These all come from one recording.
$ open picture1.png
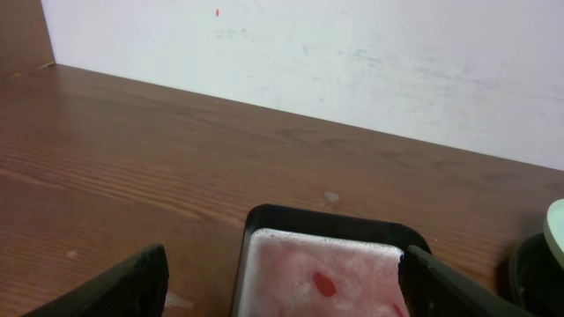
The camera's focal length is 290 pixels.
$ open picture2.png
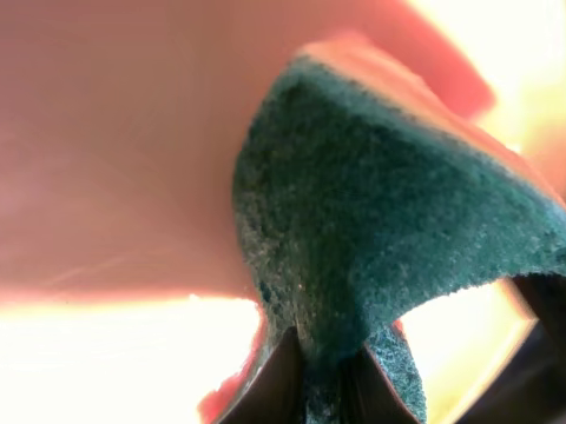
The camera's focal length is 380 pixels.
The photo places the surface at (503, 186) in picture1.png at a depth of 50cm.
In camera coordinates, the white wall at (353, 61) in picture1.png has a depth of 52cm.
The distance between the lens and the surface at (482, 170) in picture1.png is 54cm.
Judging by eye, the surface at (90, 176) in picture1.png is 34cm from the camera.
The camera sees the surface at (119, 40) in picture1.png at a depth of 53cm.
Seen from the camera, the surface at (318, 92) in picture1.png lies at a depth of 56cm.
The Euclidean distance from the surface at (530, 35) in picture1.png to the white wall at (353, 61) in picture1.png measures 29cm.
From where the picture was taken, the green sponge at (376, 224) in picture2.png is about 10cm away.
